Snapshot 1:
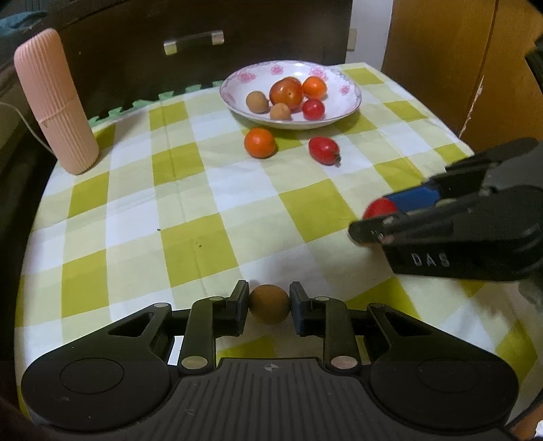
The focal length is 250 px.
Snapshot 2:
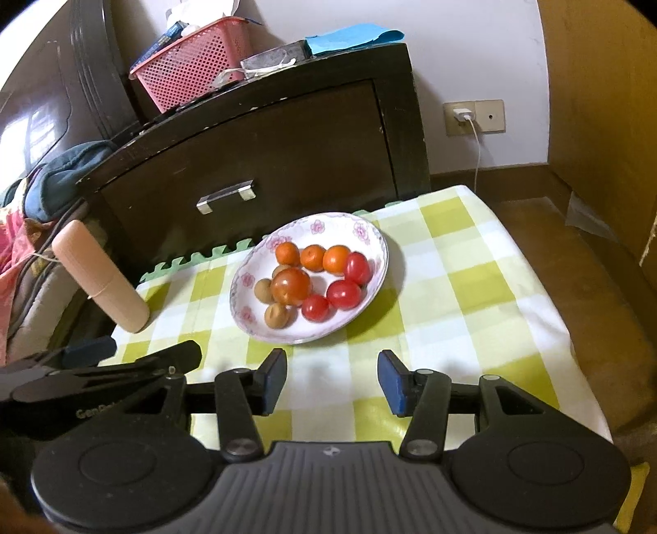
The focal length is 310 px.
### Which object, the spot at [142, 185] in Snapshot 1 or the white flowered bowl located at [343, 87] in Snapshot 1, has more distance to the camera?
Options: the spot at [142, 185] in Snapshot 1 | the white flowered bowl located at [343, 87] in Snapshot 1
the white flowered bowl located at [343, 87] in Snapshot 1

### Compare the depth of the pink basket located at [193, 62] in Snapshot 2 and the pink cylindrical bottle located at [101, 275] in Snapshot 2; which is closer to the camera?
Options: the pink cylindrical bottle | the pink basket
the pink cylindrical bottle

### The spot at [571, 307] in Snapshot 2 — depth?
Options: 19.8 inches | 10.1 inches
19.8 inches

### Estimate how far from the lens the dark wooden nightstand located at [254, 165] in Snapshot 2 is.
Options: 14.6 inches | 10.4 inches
14.6 inches

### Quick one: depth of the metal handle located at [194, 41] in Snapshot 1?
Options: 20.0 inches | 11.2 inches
11.2 inches

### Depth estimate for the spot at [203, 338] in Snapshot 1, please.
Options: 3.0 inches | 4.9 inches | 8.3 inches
3.0 inches

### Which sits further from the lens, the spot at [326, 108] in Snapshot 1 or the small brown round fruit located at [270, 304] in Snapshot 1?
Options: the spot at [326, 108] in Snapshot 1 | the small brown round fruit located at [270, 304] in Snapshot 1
the spot at [326, 108] in Snapshot 1

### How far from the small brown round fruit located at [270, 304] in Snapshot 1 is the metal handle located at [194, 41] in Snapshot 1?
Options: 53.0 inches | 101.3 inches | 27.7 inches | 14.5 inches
14.5 inches

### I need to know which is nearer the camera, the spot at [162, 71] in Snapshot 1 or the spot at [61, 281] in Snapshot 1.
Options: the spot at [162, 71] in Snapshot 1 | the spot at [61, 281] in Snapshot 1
the spot at [61, 281] in Snapshot 1

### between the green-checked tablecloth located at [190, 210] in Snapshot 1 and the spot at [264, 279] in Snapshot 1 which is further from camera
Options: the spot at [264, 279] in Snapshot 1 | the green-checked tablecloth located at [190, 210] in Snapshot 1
the green-checked tablecloth located at [190, 210] in Snapshot 1

